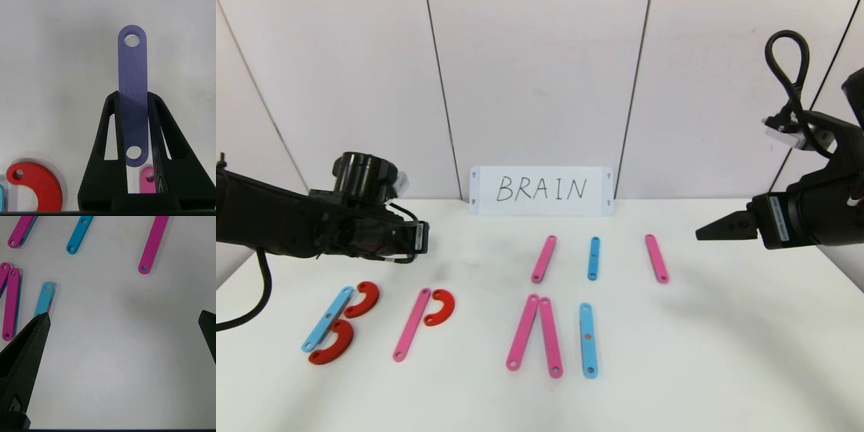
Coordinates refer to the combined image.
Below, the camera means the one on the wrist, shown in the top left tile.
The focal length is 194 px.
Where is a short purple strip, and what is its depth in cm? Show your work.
Position in the image: (133, 74)
Edges: (119, 96), (147, 95)
Span in pixels = sqrt((147 - 119)^2 + (96 - 95)^2) = 28 px
Real span ≈ 1.7 cm
Distance = focal length * real span / span in pixels = 194 * 1.7 / 28 = 11.8 cm
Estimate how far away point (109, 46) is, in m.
0.195
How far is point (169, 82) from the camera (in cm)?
19.6
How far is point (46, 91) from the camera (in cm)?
18.8
